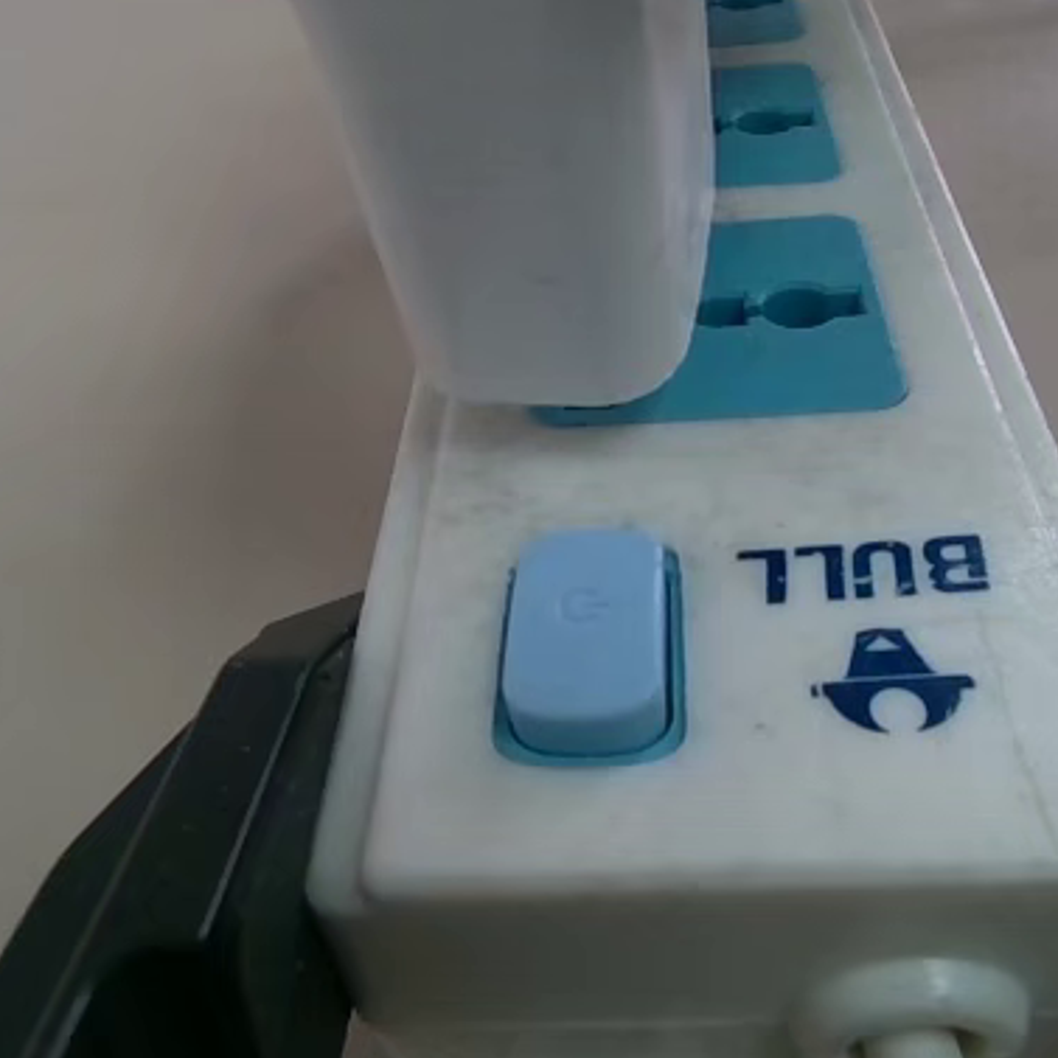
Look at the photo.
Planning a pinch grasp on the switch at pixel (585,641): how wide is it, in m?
0.011 m
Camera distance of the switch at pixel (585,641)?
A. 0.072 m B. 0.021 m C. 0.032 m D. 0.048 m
A. 0.072 m
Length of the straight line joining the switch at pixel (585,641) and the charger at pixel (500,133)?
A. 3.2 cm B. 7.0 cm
A. 3.2 cm
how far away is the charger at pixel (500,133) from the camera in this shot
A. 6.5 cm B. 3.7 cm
A. 6.5 cm
